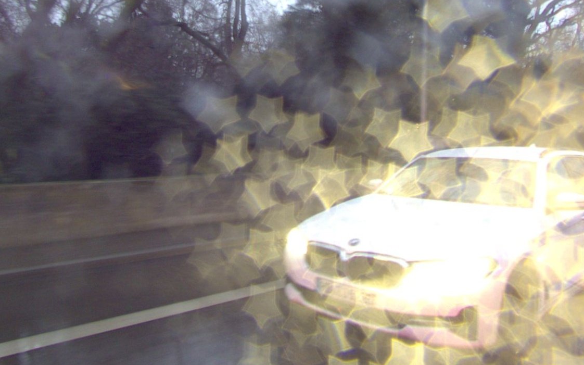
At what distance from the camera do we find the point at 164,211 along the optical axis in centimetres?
780

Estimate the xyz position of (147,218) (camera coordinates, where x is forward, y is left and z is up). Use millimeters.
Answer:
(7576, 2165, -523)

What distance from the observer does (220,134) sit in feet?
32.6

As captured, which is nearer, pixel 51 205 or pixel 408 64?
pixel 51 205

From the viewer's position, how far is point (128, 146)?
8.73 meters

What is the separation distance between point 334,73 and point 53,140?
6864 millimetres

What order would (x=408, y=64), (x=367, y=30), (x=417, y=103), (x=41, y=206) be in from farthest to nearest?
1. (x=417, y=103)
2. (x=408, y=64)
3. (x=367, y=30)
4. (x=41, y=206)

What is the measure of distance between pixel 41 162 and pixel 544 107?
22.0 m

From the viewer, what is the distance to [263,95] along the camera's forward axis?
492 inches

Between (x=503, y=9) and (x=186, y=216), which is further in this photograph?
(x=503, y=9)

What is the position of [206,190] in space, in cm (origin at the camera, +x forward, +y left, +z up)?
(838, 140, -13)

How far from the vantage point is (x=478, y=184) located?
683 centimetres

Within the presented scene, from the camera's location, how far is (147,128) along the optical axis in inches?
346

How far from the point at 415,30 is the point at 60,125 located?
39.4 feet

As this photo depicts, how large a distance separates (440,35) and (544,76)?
1049 cm

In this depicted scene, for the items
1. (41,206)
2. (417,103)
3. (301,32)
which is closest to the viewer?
(41,206)

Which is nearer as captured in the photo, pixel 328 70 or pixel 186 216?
pixel 186 216

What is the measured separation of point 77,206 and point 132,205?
84 cm

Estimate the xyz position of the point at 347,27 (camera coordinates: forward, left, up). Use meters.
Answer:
(13.84, -1.48, 3.98)

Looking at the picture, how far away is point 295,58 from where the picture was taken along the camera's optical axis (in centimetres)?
1315

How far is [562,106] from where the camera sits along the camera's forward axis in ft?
77.7

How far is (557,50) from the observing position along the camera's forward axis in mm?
26664

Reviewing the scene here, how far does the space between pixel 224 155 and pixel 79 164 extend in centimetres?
289
